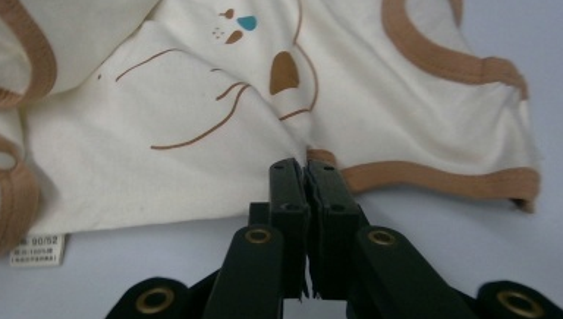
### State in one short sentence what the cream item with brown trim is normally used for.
It is a garment, normally worn as clothing.

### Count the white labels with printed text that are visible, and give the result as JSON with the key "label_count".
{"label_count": 1}

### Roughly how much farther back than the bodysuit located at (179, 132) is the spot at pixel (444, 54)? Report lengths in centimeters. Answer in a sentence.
From the camera, the spot at pixel (444, 54) is more distant than the bodysuit located at (179, 132) by 2.1 centimetres.

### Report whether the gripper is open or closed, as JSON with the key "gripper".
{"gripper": "closed"}

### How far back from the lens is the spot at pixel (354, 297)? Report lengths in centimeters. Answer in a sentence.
The spot at pixel (354, 297) is at a depth of 7.1 centimetres.

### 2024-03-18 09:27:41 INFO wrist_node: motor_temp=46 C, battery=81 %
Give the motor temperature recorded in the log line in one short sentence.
The motor temperature recorded is 46 C.

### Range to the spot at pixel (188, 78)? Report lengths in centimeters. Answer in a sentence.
Relative to the camera, the spot at pixel (188, 78) sits at a depth of 15.1 centimetres.

